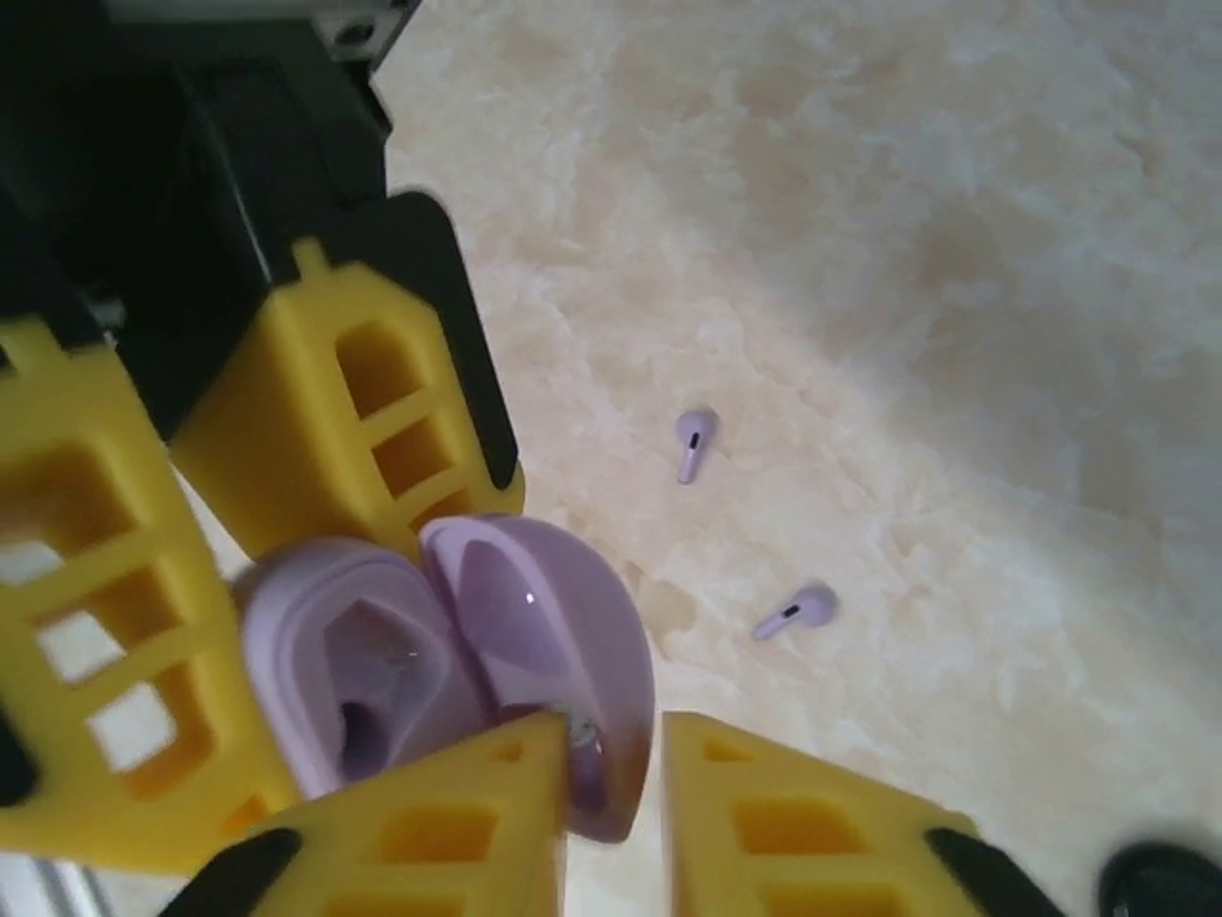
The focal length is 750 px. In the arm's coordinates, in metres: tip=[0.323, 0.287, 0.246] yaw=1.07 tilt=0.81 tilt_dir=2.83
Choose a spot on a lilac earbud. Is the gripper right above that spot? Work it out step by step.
Lilac earbud: at (697, 425)
Spot straight below the gripper: (616, 750)
Error right in the image ~ -0.004 m
Error up in the image ~ 0.134 m
Image right, in the arm's axes = (cos(yaw), sin(yaw)) = (cos(1.07), sin(1.07)) = (0.480, 0.877)
Image up, in the arm's axes = (-sin(yaw), cos(yaw)) = (-0.877, 0.480)
Move = error right * image right + error up * image up = -0.004 * (0.480, 0.877) + 0.134 * (-0.877, 0.480) = (-0.119, 0.061) m
Goal = tip + move = (0.323, 0.287) + (-0.119, 0.061) = (0.204, 0.348) m
Distance to move = sqrt((-0.119)**2 + 0.061**2) = 0.134 m
Lined up (within 0.02 m)? 0.134 >= 0.02, so no
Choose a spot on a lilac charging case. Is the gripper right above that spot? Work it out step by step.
Lilac charging case: at (384, 660)
Spot straight below the gripper: (616, 750)
Error right in the image ~ -0.024 m
Error up in the image ~ 0.010 m
Image right, in the arm's axes = (cos(yaw), sin(yaw)) = (cos(1.07), sin(1.07)) = (0.480, 0.877)
Image up, in the arm's axes = (-sin(yaw), cos(yaw)) = (-0.877, 0.480)
Move = error right * image right + error up * image up = -0.024 * (0.480, 0.877) + 0.010 * (-0.877, 0.480) = (-0.020, -0.016) m
Goal = tip + move = (0.323, 0.287) + (-0.020, -0.016) = (0.303, 0.271) m
Distance to move = sqrt((-0.020)**2 + (-0.016)**2) = 0.026 m
Lined up (within 0.02 m)? 0.026 >= 0.02, so no
